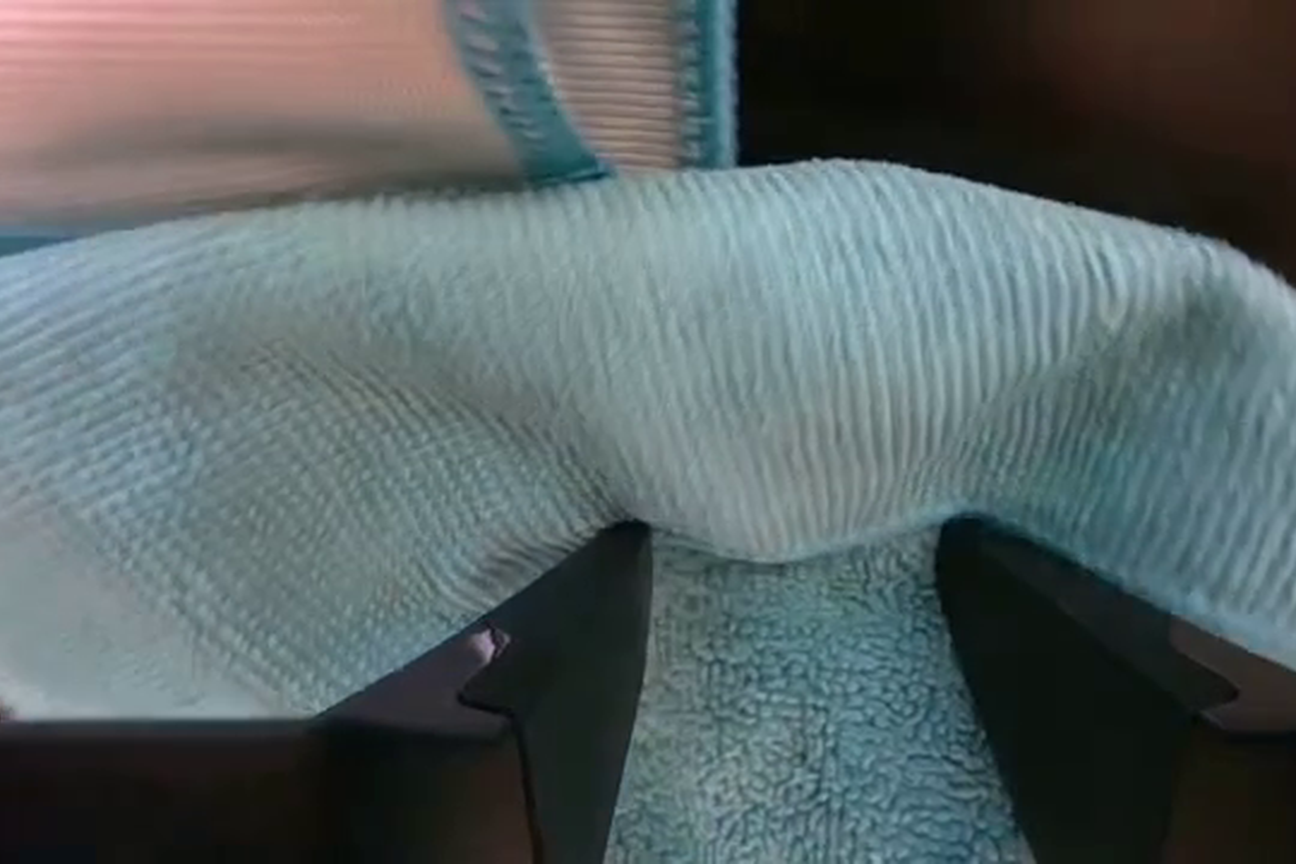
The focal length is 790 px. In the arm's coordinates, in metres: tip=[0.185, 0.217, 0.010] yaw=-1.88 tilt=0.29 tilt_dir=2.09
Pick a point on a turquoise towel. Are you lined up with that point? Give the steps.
Turquoise towel: pixel (334, 404)
Going straight down, the gripper lands at: (822, 561)
Gap right in the picture: about -0.059 m
Gap up in the picture: about 0.025 m
Picture right, in the arm's axes = (cos(yaw), sin(yaw)) = (cos(-1.88), sin(-1.88)) = (-0.304, -0.953)
Picture up, in the arm's axes = (-sin(yaw), cos(yaw)) = (0.953, -0.304)
Move = gap right * picture right + gap up * picture up = -0.059 * (-0.304, -0.953) + 0.025 * (0.953, -0.304) = (0.042, 0.049) m
Target = tip + move = (0.185, 0.217) + (0.042, 0.049) = (0.227, 0.266) m
Distance to move = sqrt(0.042^2 + 0.049^2) = 0.065 m
Lined up (within 0.02 m)? 0.065 >= 0.02, so no
